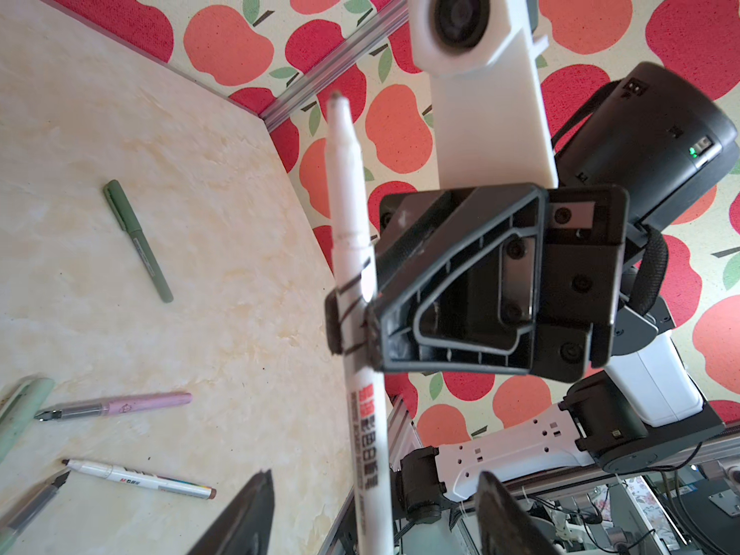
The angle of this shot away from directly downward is 71 deg.
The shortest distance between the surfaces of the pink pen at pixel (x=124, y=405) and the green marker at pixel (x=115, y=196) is 9.7 cm.
